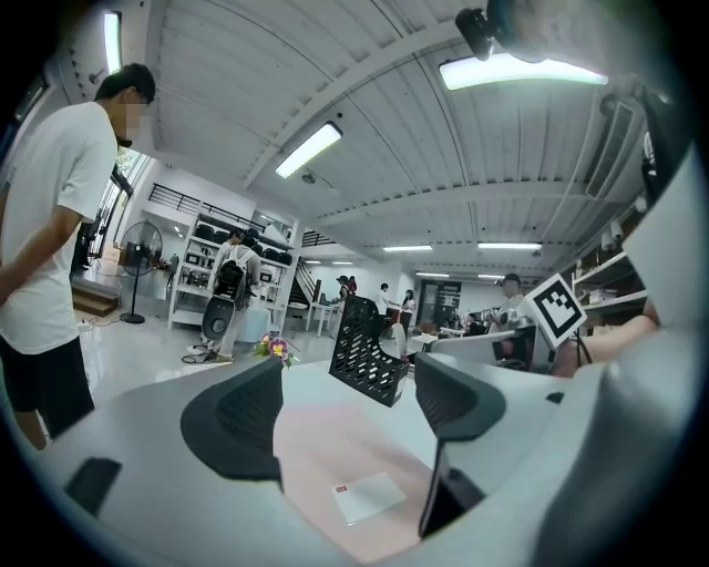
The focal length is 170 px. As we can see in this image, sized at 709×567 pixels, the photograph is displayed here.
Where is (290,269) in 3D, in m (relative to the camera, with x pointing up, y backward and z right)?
(0.159, -3.450, -1.298)

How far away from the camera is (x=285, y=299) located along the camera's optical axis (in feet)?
11.09

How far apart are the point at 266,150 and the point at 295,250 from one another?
2025mm

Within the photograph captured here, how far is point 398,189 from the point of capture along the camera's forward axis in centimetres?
244.4

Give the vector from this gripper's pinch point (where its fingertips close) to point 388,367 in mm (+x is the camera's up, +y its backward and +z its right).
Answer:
(-208, -333, 98)

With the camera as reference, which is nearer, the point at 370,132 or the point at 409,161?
the point at 370,132

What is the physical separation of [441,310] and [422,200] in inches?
138.72

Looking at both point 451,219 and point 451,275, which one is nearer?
point 451,219

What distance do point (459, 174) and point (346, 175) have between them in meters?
1.62

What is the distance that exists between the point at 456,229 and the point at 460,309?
2.59 metres

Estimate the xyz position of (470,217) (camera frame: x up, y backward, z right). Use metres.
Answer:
(1.086, -2.575, 2.164)

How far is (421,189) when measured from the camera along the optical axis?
2.31 meters

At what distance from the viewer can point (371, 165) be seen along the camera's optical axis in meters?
2.04

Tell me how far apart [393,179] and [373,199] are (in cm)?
65.7

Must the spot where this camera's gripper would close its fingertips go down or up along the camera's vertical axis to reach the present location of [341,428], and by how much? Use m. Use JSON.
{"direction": "down", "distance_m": 0.286}

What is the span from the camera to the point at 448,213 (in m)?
2.66

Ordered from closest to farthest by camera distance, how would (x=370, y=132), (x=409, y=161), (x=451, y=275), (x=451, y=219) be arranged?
(x=370, y=132), (x=409, y=161), (x=451, y=219), (x=451, y=275)

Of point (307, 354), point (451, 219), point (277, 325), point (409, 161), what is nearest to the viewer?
point (409, 161)

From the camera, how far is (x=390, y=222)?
351.9 cm

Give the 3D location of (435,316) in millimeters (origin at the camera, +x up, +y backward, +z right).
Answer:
(-1181, -4645, 2542)

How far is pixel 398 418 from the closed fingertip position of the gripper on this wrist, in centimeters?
42.3

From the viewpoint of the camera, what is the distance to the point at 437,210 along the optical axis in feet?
8.90

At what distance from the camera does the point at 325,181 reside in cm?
230.1

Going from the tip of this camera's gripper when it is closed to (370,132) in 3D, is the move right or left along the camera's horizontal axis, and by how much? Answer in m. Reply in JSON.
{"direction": "right", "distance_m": 0.206}

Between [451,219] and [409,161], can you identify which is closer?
[409,161]

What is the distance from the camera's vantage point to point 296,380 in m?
0.46

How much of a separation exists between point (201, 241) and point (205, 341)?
1480 mm
